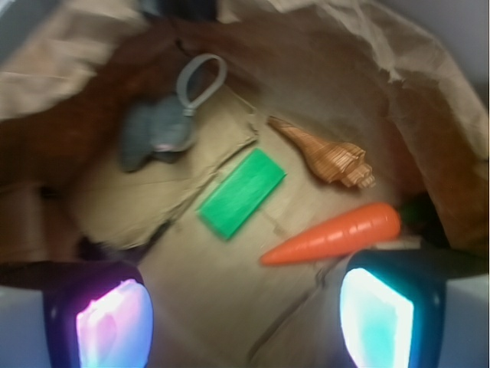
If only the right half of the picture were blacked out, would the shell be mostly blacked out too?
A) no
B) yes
B)
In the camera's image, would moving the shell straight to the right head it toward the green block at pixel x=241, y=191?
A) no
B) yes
A)
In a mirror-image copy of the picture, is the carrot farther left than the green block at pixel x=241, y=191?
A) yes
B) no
A)
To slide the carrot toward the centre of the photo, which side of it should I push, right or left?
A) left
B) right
B)
